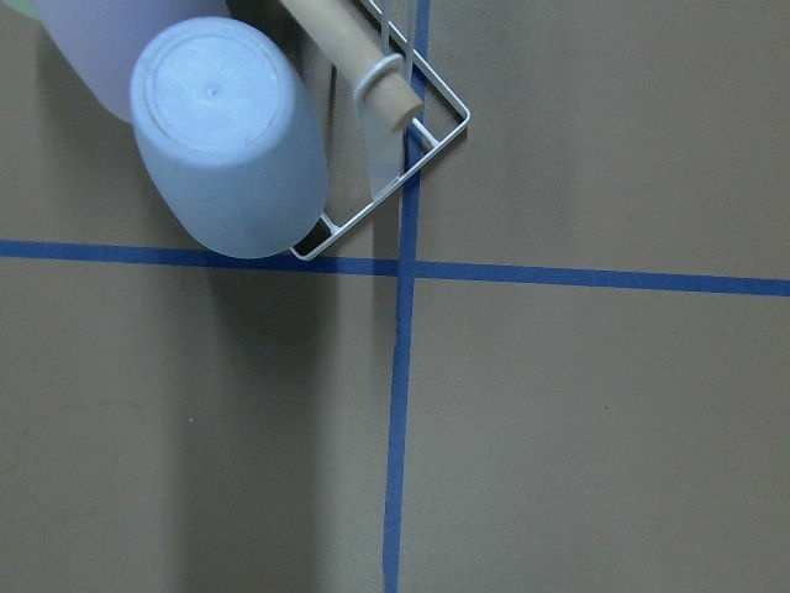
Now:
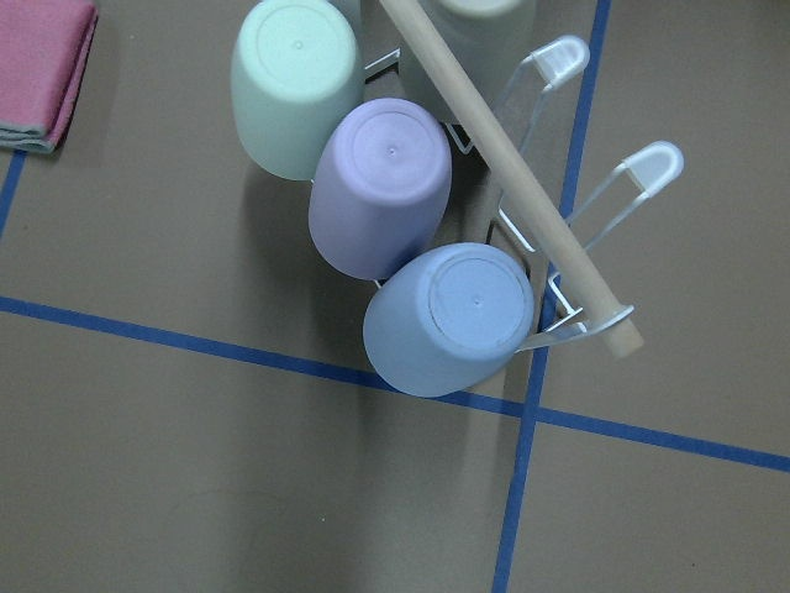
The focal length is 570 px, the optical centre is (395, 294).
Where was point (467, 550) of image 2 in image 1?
[355, 428]
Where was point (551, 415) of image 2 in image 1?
[430, 268]
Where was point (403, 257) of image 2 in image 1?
hidden
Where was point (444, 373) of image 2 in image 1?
[206, 199]
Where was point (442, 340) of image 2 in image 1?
[171, 146]
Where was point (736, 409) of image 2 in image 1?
[641, 229]
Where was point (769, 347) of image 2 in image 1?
[674, 153]
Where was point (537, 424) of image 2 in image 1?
[416, 280]
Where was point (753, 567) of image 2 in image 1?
[675, 400]
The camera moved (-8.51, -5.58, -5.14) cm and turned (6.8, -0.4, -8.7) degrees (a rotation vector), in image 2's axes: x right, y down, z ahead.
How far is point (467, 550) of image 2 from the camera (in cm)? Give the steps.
Match in image 1: (355, 428)
Lens distortion: small
Corrected for the turn = (355, 428) rotated by (-6.8, 0.4, 8.7) degrees = (332, 494)
Parallax in x = 332 − 467 = -135 px
Pixels from centre = 332 − 395 = -63 px
Depth = (focal length × move right − pixels from centre × move ahead) / parallax = (570 × (-8.51) − (-63) × (-5.14)) / (-135) = (-4850.7 − 323.82) / (-135) = -5174.52 / (-135) = 38.3 cm
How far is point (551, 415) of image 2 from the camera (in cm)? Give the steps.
Match in image 1: (430, 268)
Lens distortion: small
Corrected for the turn = (430, 268) rotated by (-6.8, 0.4, 8.7) degrees = (432, 341)
Parallax in x = 432 − 551 = -119 px
Pixels from centre = 432 − 395 = 37 px
Depth = (focal length × move right − pixels from centre × move ahead) / parallax = (570 × (-8.51) − 37 × (-5.14)) / (-119) = (-4850.7 − (-190.18)) / (-119) = -4660.52 / (-119) = 39.2 cm
